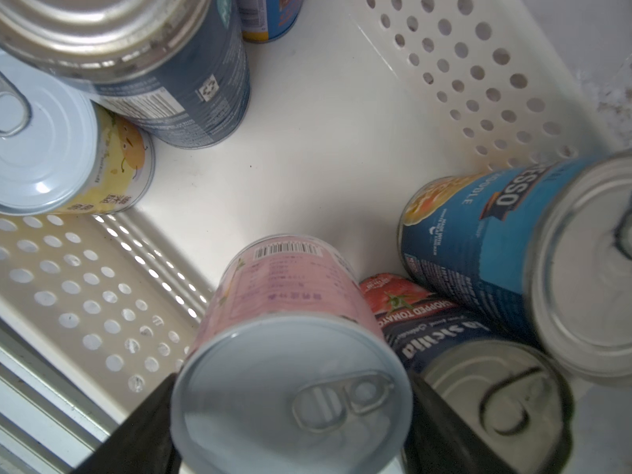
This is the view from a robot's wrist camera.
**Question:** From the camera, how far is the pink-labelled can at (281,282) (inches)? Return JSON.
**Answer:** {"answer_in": 3.4}

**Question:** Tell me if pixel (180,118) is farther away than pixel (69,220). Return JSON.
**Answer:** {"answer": false}

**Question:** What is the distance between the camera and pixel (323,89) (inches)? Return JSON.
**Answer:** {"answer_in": 7.5}

